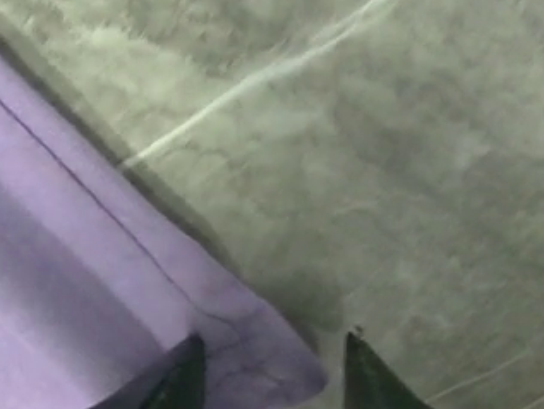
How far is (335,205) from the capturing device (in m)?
0.140

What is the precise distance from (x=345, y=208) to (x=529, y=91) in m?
0.043

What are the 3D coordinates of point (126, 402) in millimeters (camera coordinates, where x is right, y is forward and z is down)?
(-23, 103, 31)

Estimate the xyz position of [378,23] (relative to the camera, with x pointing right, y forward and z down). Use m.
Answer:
(0.019, 0.125, -0.033)

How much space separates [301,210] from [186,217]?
0.076 feet

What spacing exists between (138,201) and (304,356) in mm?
53

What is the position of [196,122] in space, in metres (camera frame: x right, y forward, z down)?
(-0.014, 0.128, -0.015)

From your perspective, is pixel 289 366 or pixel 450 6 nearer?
pixel 450 6

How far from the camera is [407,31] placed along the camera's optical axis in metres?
0.127

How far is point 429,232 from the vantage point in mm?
146

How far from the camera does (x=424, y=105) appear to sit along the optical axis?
133 millimetres

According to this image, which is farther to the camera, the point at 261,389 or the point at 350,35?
the point at 261,389

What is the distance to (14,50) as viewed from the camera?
0.386ft

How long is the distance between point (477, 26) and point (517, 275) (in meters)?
0.059

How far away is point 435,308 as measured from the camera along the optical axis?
0.155 m

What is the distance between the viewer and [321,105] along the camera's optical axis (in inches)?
5.12

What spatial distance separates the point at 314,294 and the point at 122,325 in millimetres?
42

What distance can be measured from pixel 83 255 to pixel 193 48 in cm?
4.7

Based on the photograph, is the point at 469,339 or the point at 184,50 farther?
the point at 469,339

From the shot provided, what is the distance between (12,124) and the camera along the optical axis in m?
0.123

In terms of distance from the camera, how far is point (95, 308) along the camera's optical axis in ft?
0.463
